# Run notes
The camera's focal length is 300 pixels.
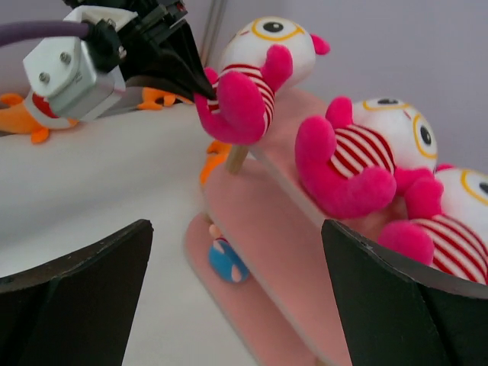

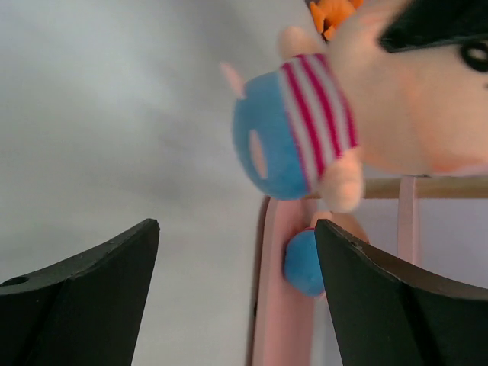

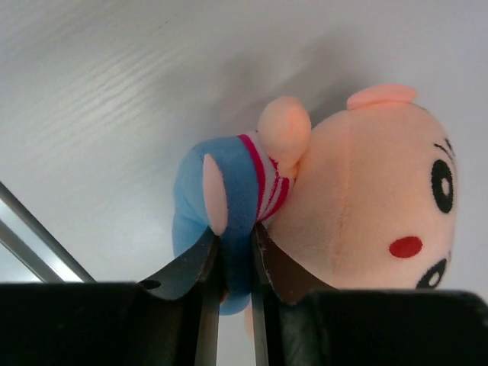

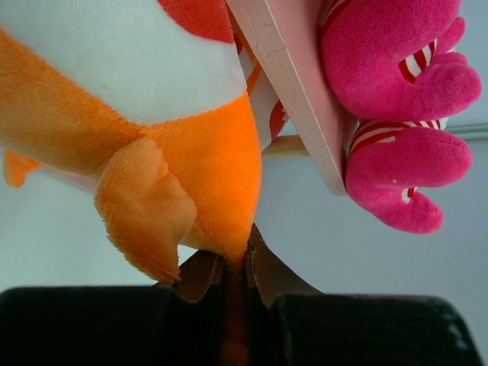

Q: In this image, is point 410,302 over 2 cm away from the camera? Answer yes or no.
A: Yes.
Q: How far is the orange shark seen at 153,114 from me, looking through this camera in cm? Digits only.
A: 9.1
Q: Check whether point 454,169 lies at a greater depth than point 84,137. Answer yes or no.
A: Yes.
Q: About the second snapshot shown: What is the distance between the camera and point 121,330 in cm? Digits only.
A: 10.3
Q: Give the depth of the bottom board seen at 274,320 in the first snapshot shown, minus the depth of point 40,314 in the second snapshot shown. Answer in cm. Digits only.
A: 50.3
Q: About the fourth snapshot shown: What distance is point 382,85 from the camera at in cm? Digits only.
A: 17.2
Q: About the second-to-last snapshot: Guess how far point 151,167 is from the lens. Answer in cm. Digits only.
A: 18.8
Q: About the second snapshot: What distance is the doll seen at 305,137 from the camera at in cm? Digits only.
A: 17.3
